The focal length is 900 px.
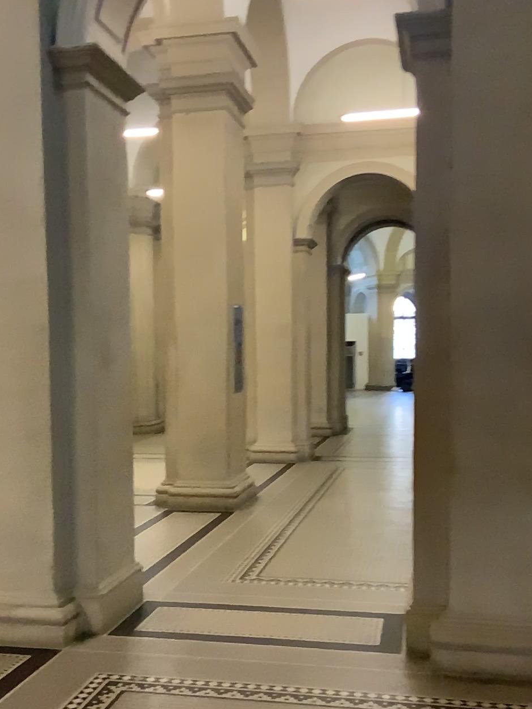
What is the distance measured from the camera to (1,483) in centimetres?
488

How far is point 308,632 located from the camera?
189 inches

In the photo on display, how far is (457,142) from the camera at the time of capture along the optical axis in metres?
4.41

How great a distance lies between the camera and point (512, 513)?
4357mm

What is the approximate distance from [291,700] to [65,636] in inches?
56.6

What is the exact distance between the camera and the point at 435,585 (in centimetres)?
454

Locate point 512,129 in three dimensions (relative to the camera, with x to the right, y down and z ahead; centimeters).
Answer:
(115, -105, 435)

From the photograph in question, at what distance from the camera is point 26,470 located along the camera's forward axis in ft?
16.0

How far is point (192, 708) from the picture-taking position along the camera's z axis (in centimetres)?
383

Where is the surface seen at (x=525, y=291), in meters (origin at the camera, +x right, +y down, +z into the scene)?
(1.22, -0.29, 4.34)

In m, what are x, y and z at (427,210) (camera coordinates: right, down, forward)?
(0.78, -0.70, 4.49)

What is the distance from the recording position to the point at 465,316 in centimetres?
446

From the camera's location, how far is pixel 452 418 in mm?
4512
